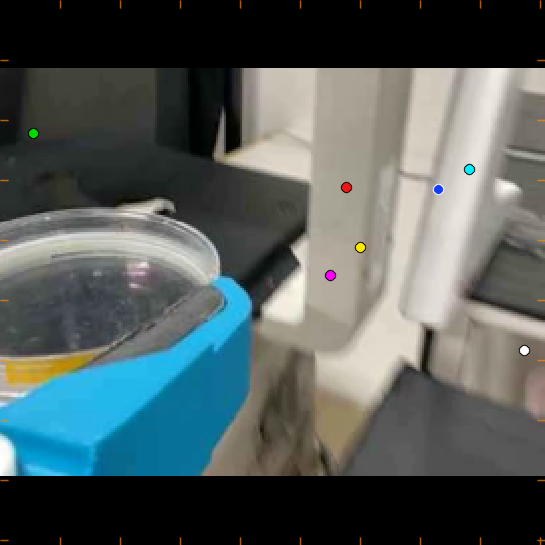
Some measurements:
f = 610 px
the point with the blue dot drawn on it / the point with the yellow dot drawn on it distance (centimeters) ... 5.0
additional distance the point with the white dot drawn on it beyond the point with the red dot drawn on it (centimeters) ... 6.0
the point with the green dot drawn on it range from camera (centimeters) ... 88.5
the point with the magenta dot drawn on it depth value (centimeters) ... 24.2
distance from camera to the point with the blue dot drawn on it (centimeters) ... 25.4
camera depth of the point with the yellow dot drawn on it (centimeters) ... 23.1
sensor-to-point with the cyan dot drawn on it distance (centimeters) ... 24.5
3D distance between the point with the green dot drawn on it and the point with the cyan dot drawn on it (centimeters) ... 78.0
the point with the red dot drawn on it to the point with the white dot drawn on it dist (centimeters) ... 12.7
